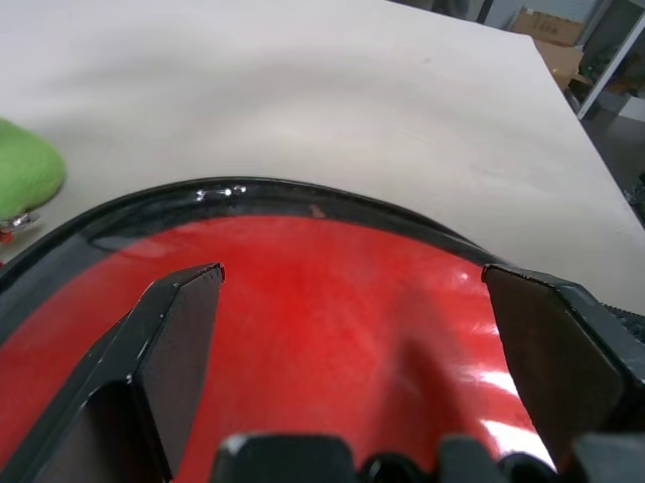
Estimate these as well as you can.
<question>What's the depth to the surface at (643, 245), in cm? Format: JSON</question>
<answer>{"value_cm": 23.2}</answer>
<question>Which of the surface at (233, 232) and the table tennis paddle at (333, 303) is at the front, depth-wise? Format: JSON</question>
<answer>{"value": "table tennis paddle at (333, 303)"}</answer>
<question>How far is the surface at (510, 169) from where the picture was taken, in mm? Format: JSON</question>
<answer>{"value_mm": 275}</answer>
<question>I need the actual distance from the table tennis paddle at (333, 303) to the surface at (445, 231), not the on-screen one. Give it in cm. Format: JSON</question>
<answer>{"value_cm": 6.3}</answer>
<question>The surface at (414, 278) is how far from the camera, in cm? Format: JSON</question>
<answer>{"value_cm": 14.3}</answer>
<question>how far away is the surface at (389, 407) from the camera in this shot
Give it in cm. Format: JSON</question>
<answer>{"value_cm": 10.7}</answer>
